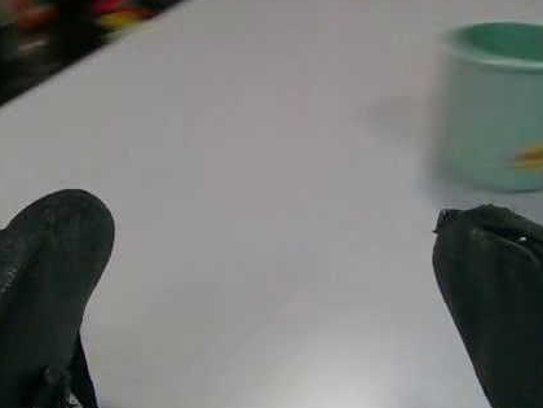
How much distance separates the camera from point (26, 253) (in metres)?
0.07

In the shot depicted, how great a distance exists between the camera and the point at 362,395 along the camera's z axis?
22.3cm

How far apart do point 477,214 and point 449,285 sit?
0.60 inches

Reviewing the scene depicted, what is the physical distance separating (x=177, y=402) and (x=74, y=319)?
15.4 centimetres

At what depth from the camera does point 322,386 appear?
0.23 m

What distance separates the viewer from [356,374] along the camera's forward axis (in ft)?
0.76

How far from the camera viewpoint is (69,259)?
80 mm

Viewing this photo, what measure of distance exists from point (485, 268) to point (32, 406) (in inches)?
2.76

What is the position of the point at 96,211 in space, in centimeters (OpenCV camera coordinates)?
(-3.2, 0.1, 9.4)

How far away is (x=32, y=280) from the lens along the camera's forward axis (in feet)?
0.22

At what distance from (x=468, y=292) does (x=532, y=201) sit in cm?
26.5

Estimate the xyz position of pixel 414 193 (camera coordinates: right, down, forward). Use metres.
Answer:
(0.087, -0.007, 0.331)

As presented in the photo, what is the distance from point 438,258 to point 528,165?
22.8cm

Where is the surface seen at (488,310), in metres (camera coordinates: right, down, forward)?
(0.034, 0.017, 0.087)

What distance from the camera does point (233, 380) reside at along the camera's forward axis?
23.0cm

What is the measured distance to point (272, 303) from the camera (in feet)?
0.86

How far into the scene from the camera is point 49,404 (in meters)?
0.07
